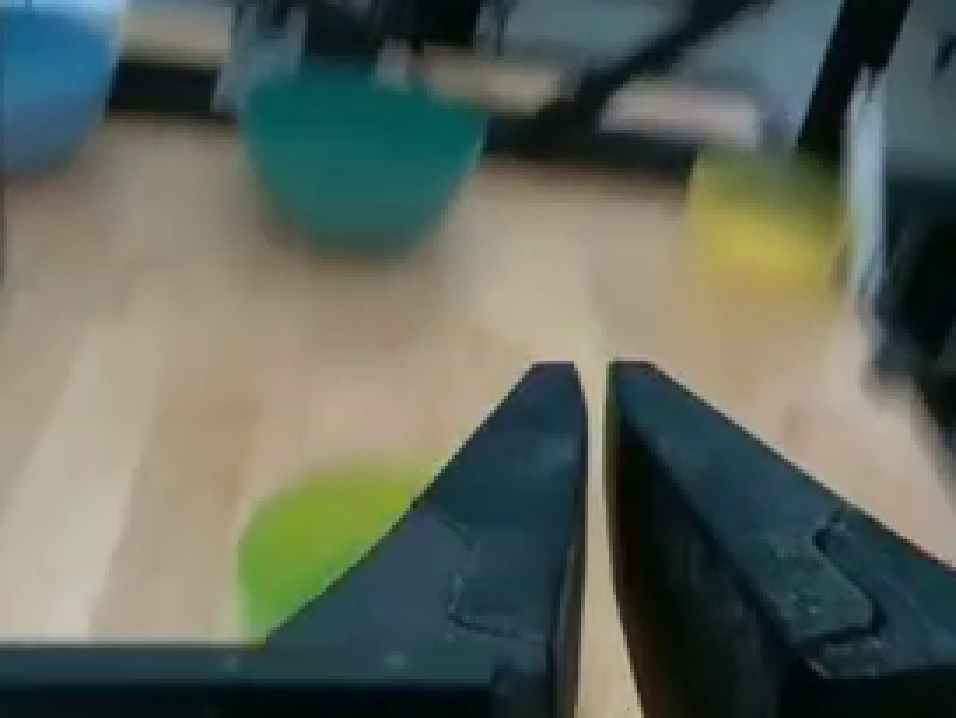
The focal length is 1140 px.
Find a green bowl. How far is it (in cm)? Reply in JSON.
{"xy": [323, 520], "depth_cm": 46.9}
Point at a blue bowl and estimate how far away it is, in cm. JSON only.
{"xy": [344, 131], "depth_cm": 74.5}
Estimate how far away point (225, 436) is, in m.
0.54
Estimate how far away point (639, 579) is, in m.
0.09
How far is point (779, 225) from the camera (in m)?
0.76
